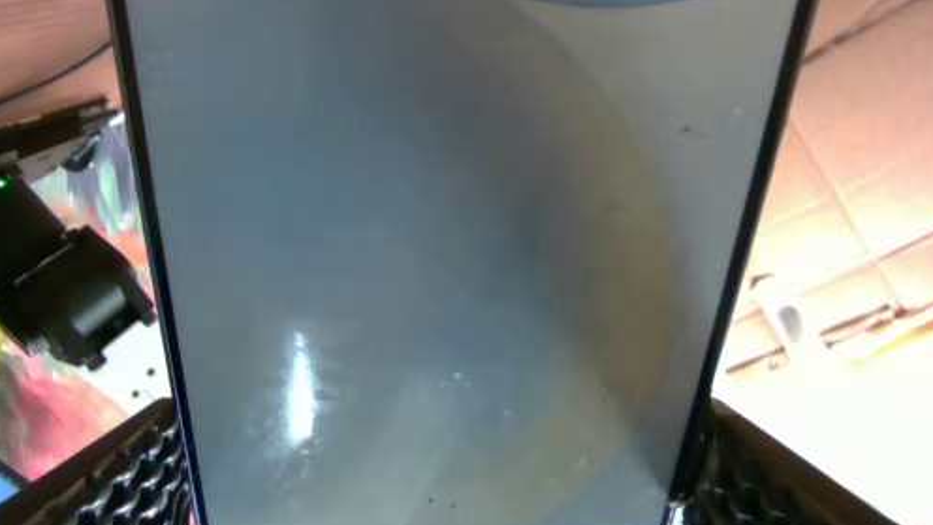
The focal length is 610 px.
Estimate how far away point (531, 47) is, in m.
0.07
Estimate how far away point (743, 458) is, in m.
0.07
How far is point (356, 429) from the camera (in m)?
0.09
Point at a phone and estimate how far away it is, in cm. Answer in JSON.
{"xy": [452, 215], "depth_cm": 7.9}
